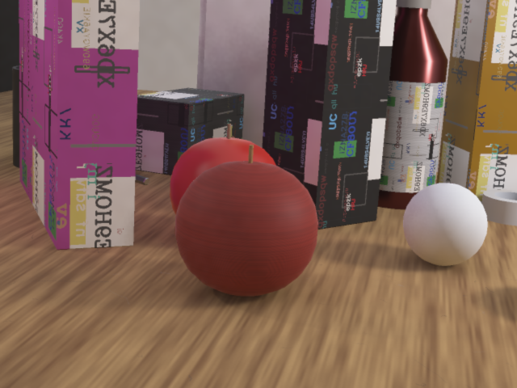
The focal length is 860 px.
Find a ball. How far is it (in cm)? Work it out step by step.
Position in the image: (445, 224)
Edge pixels: (415, 195), (474, 253)
Size in pixels = √((474 − 415)² + (253 − 195)²) = 83 px
Real size ≈ 5.4 cm
Distance = focal length × real size ÷ size in pixels = 860 × 5.4 ÷ 83 = 56.0 cm
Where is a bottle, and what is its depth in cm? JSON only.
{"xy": [412, 107], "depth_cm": 70.9}
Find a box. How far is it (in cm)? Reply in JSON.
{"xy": [182, 124], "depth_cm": 79.4}
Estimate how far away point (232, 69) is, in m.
0.907
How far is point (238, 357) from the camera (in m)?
0.411
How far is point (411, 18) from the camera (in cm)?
71.2
